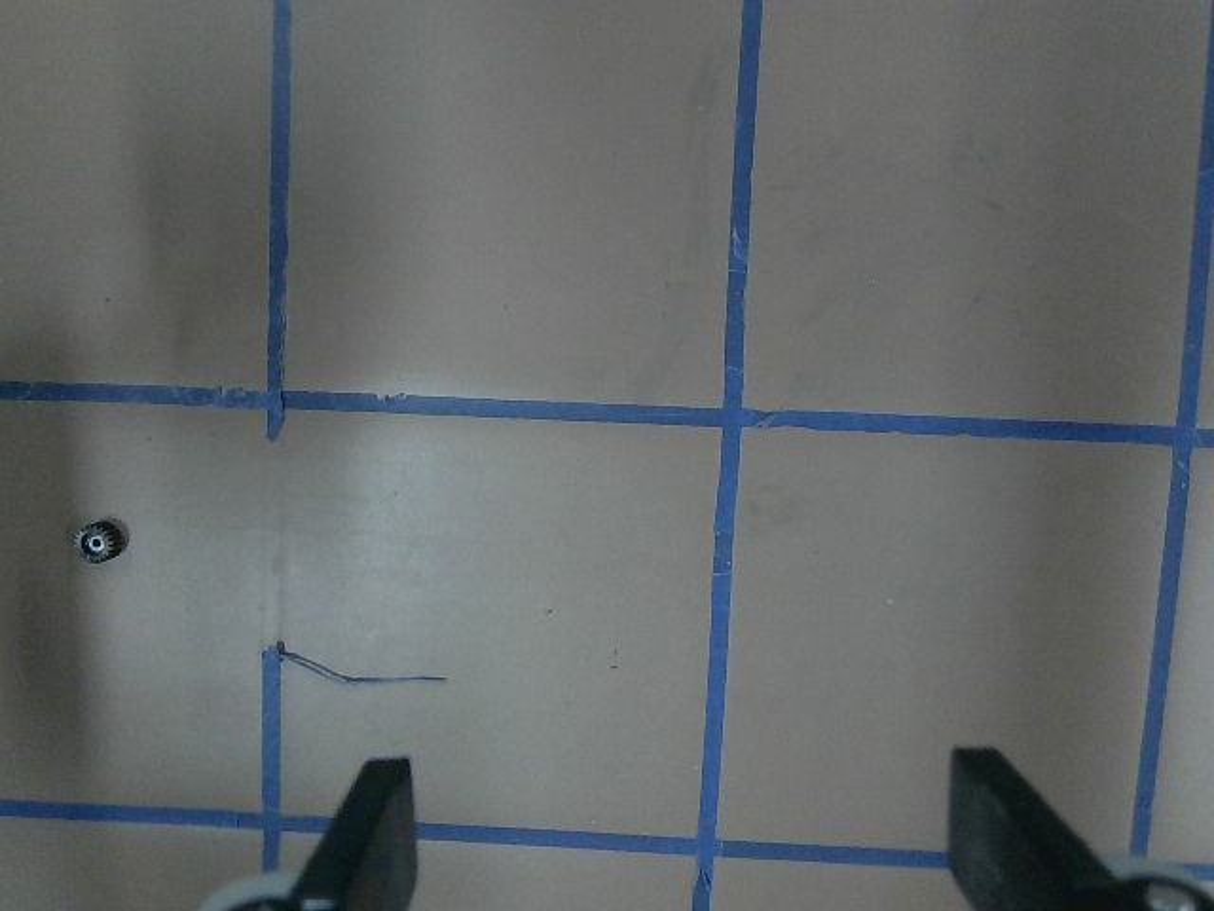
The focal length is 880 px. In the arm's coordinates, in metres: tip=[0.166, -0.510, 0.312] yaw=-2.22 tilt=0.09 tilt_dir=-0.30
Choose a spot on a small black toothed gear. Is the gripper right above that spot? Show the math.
Small black toothed gear: pixel (103, 539)
Spot straight below the gripper: (654, 547)
Error right in the picture ≈ -0.300 m
Error up in the picture ≈ 0.012 m
Picture right, in the arm's axes = (cos(yaw), sin(yaw)) = (cos(-2.22), sin(-2.22)) = (-0.605, -0.797)
Picture up, in the arm's axes = (-sin(yaw), cos(yaw)) = (0.797, -0.605)
Move = error right * picture right + error up * picture up = -0.300 * (-0.605, -0.797) + 0.012 * (0.797, -0.605) = (0.191, 0.232) m
New position = tip + move = (0.166, -0.510) + (0.191, 0.232) = (0.357, -0.278) m
Length of the move = sqrt(0.191^2 + 0.232^2) = 0.301 m
Lined up (within 0.02 m)? 0.301 >= 0.02, so no
